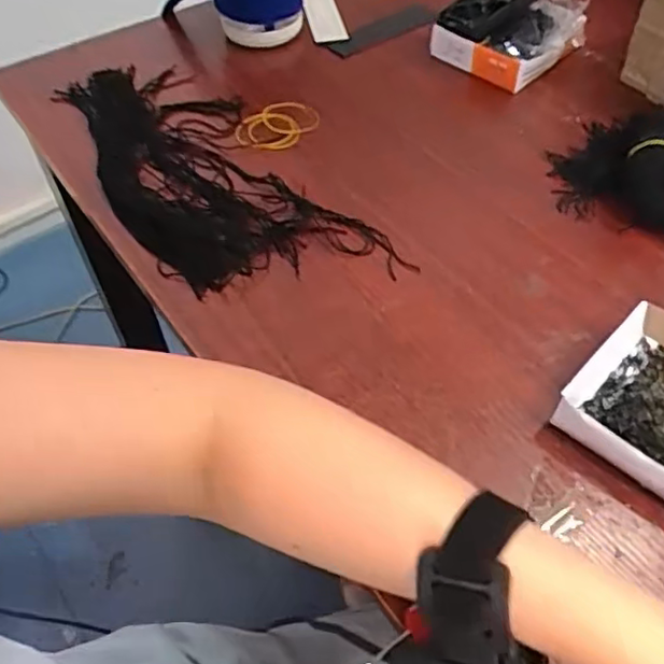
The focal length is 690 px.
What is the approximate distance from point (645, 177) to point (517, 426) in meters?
0.237

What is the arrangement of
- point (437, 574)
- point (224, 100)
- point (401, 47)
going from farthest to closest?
point (401, 47), point (224, 100), point (437, 574)

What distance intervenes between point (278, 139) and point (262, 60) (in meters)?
0.139

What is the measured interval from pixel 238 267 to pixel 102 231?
0.368 ft

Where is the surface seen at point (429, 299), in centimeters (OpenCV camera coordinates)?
(6.5, -2.1, 45.2)

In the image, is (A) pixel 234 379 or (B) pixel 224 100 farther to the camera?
(B) pixel 224 100

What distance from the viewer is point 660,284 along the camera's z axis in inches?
18.28

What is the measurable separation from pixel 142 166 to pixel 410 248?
22.5cm

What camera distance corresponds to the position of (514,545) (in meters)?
0.254

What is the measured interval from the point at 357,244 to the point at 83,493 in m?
0.275

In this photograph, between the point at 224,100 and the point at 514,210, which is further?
the point at 224,100

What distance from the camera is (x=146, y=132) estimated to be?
568 mm

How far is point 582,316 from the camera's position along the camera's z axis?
1.478 ft

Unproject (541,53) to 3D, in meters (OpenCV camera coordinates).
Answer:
(0.186, -0.247, 0.607)

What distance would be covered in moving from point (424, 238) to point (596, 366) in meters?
0.155

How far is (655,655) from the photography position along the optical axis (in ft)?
0.771

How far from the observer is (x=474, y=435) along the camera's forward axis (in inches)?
15.60

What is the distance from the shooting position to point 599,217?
50.6cm

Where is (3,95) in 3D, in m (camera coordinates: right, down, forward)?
(-0.293, -0.211, 0.612)

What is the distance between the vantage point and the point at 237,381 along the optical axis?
307 millimetres

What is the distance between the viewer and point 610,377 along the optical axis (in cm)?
41.2

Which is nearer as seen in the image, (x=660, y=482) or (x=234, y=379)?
(x=234, y=379)

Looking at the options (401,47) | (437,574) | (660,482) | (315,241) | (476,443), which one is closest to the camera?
(437,574)
